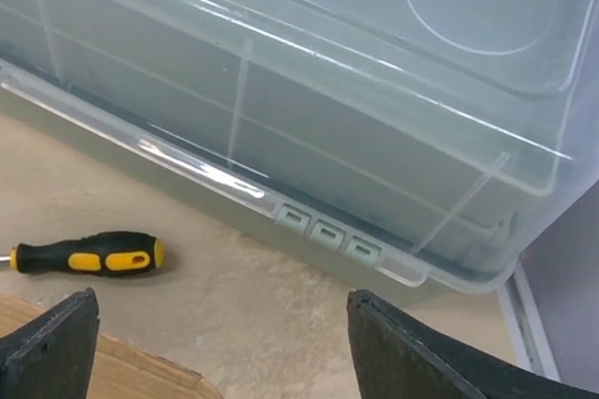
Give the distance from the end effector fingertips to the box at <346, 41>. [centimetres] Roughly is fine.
Approximately 12 centimetres.
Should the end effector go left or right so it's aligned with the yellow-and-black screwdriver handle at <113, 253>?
That's left.
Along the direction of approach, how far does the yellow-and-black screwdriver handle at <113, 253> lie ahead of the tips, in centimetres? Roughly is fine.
About 14 centimetres along the axis.
